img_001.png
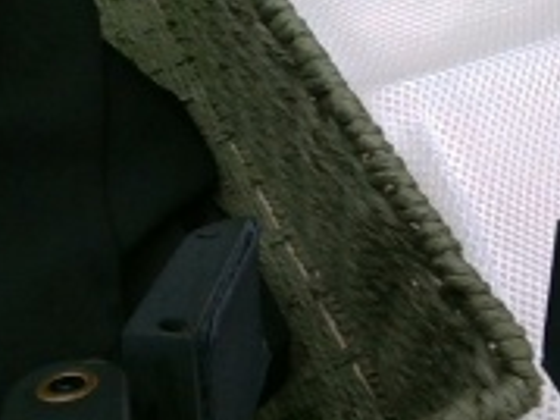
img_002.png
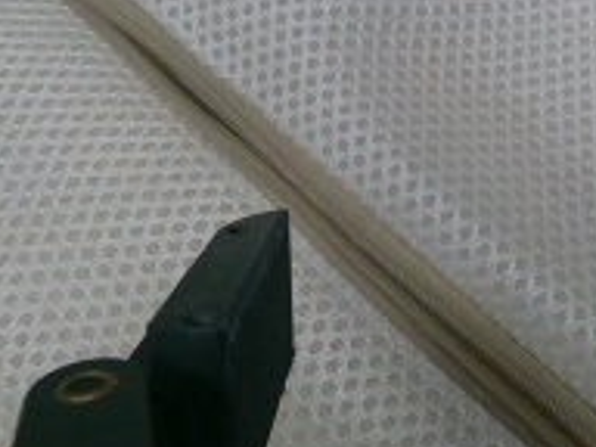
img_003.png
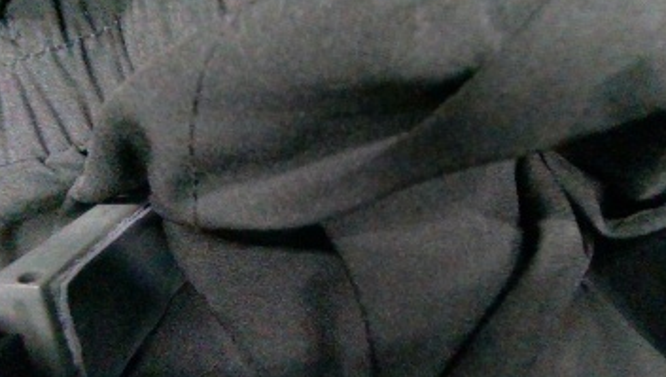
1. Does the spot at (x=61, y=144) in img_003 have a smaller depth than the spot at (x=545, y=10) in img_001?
Yes.
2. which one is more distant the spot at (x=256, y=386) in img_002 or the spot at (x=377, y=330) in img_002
spot at (x=377, y=330) in img_002
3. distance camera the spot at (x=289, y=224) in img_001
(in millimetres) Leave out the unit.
260
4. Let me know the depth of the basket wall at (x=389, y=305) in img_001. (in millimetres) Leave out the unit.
177
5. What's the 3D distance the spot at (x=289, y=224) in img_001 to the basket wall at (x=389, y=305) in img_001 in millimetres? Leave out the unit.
89
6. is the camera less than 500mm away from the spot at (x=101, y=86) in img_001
Yes.
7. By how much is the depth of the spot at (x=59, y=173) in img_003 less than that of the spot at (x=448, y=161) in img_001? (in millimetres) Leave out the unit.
179
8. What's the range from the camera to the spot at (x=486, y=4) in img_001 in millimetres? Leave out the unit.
325
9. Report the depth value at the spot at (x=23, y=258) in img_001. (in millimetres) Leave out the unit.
199
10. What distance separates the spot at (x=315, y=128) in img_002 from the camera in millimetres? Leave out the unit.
161
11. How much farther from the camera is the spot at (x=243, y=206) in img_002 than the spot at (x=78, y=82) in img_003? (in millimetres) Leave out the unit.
65
